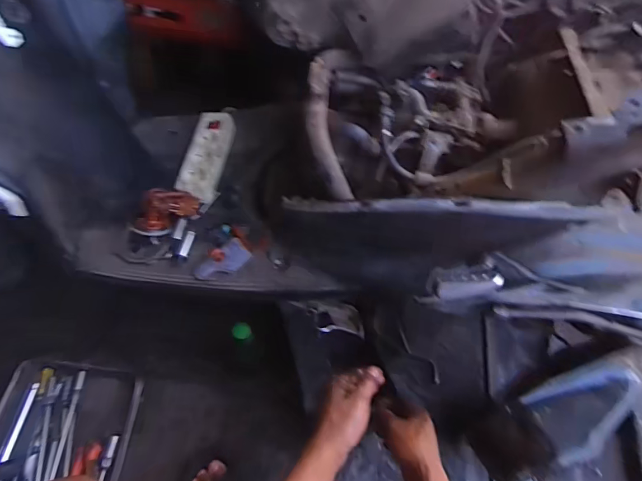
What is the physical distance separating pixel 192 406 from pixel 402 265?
51.9 cm

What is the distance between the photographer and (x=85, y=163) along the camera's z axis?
23.79 inches

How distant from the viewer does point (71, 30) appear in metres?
0.538

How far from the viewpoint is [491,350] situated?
911 millimetres

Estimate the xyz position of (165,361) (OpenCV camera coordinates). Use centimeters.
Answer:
(-29.9, 23.3, 78.2)

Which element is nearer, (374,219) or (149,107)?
(374,219)

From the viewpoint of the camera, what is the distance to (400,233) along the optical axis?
510mm

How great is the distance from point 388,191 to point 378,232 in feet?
0.293

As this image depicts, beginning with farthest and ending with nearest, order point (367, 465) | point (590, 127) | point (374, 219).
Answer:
point (367, 465)
point (374, 219)
point (590, 127)

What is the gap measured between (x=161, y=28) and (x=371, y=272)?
903 millimetres

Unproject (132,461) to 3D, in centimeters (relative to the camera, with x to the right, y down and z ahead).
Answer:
(-32.7, 38.3, 70.4)

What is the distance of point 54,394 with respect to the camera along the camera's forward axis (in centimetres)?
75.8

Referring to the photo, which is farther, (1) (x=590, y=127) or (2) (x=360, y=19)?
(2) (x=360, y=19)

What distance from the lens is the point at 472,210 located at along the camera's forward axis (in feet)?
1.412

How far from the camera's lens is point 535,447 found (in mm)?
614

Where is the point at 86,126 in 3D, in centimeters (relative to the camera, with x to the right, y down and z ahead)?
(-34.7, -16.9, 59.2)

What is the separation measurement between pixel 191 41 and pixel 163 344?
813mm

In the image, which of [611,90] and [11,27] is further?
[611,90]

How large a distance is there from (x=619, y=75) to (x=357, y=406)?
0.520 m

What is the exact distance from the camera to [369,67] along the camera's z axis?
579 millimetres

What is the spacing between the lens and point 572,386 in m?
0.620

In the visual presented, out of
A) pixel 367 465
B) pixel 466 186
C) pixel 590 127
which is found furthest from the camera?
pixel 367 465

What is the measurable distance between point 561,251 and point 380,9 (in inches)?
14.92
